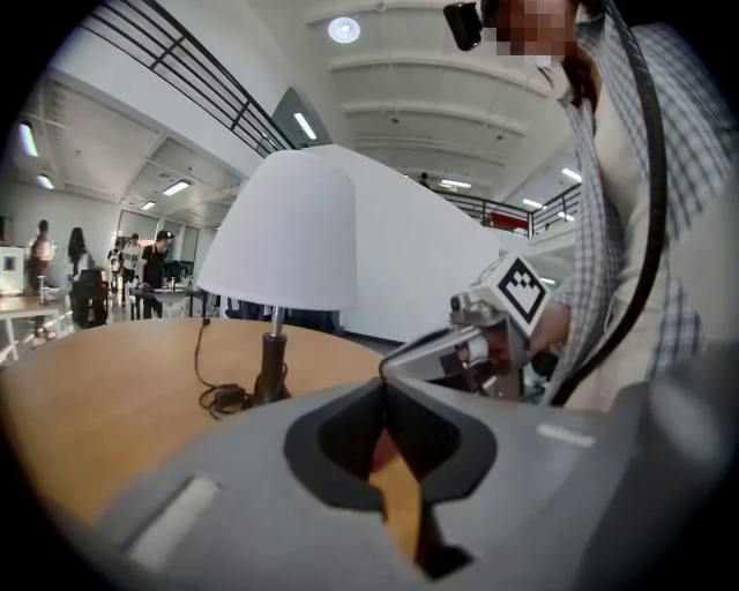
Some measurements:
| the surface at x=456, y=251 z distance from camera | 238.9 centimeters |
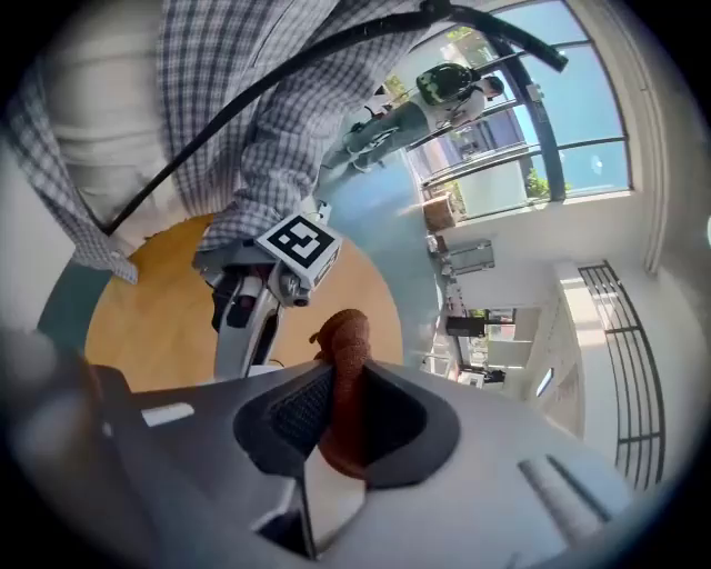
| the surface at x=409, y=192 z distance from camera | 253.2 centimeters |
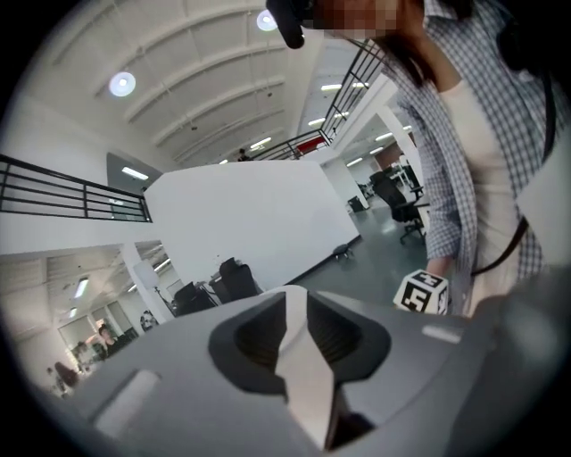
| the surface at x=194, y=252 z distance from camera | 215.3 centimeters |
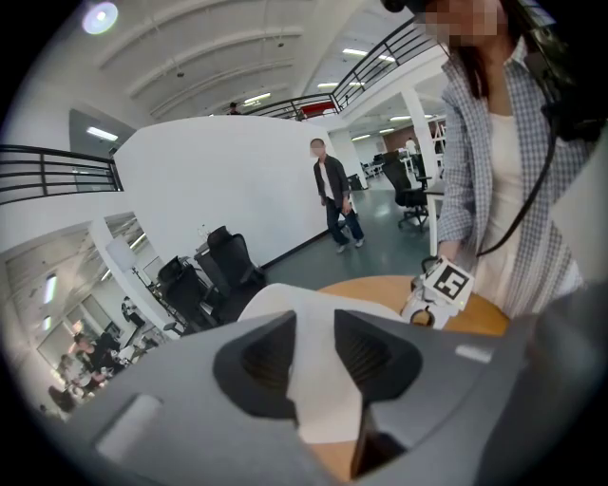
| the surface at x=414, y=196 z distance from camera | 151.4 centimeters |
